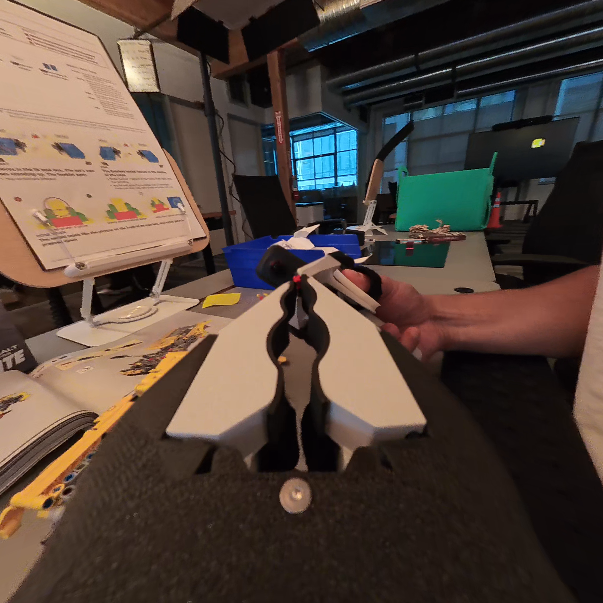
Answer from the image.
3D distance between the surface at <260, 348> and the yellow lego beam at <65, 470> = 19 cm
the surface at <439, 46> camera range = 405 cm
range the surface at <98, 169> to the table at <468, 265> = 84 cm
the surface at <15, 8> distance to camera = 45 cm
